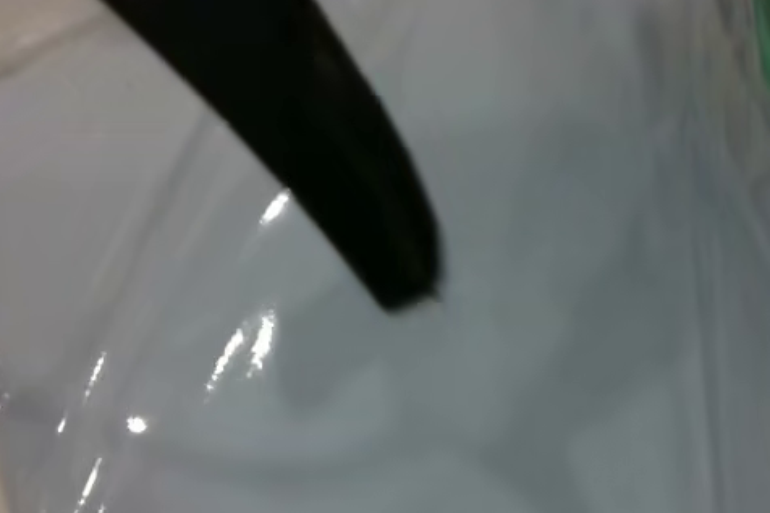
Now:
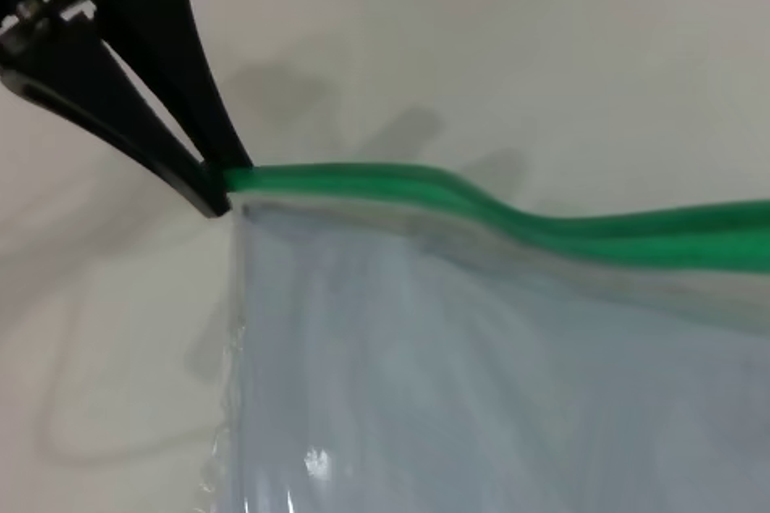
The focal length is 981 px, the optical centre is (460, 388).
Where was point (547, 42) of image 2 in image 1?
out of view
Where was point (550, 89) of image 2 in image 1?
out of view
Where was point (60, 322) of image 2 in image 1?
out of view
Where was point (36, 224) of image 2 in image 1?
out of view
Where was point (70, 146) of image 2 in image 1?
out of view
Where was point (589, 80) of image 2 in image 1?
out of view
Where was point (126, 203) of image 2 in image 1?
out of view
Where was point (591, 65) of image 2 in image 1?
out of view
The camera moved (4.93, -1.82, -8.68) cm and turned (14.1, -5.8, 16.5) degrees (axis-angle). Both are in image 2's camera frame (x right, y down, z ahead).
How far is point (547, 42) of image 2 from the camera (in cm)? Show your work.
In image 1: out of view, so can't triangulate
Estimated depth ≈ 40.7 cm
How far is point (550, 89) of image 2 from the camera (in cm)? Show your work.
In image 1: out of view, so can't triangulate
Estimated depth ≈ 39.2 cm
